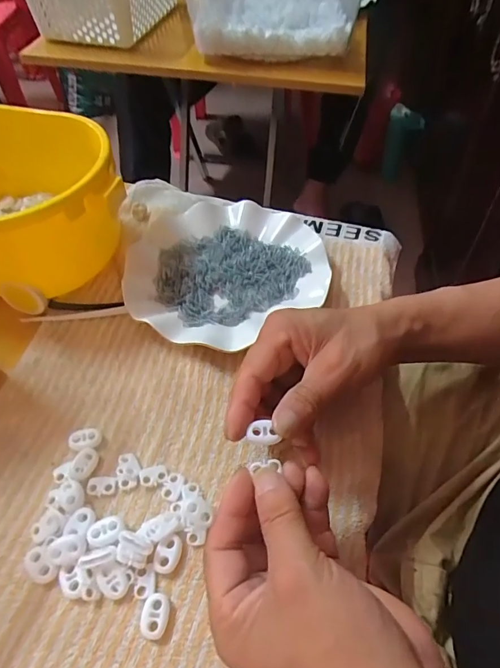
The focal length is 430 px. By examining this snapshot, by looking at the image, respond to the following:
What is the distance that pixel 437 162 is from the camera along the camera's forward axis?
132.7 centimetres

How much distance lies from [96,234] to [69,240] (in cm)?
2.2

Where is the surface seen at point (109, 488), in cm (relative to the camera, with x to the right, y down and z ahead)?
(-9.4, 10.5, 29.5)

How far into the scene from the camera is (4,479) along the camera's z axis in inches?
11.89

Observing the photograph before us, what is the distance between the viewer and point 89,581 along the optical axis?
0.257m

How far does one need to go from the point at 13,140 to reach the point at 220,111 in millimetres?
1402

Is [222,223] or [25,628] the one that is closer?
[25,628]

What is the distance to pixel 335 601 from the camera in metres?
0.179

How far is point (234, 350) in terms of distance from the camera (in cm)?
34.2

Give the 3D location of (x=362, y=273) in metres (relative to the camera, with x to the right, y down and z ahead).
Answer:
(0.111, -0.059, 0.414)

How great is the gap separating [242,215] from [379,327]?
0.740 feet

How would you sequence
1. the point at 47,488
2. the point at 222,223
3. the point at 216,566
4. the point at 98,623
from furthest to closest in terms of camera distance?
the point at 222,223 → the point at 47,488 → the point at 98,623 → the point at 216,566

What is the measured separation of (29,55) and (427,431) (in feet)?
2.962

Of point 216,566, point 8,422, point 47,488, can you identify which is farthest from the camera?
point 8,422

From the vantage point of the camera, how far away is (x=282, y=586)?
0.189 m

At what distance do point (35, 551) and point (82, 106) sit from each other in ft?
5.653

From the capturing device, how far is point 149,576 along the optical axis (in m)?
0.261

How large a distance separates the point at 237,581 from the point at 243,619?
20 millimetres

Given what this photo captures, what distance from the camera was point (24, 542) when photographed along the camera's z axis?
0.907 feet

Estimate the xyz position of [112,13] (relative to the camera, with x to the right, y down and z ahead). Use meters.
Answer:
(-0.223, -0.524, 0.721)

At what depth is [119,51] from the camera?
0.772 m

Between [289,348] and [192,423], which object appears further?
[192,423]

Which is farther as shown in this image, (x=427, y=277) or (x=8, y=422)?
(x=427, y=277)
